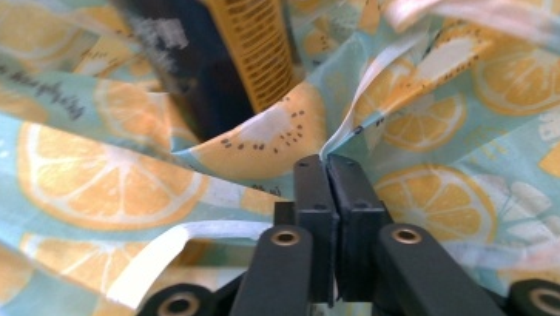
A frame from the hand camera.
[request] Does the spot at pixel [178, 77] sit beyond the 70mm mark from the camera?
[reply] yes
[request] Of the spot at pixel [352, 292] and the spot at pixel [398, 188], which is a longer way from the camera? Answer in a sentence.
[reply] Of the spot at pixel [352, 292] and the spot at pixel [398, 188], the one sitting further away is the spot at pixel [398, 188].
[request] So how far is the spot at pixel [304, 231] from the spot at pixel [352, 292]? Measure in millimetres. Answer in a sentence.
[reply] A string stretched from the spot at pixel [304, 231] to the spot at pixel [352, 292] would measure 21mm.
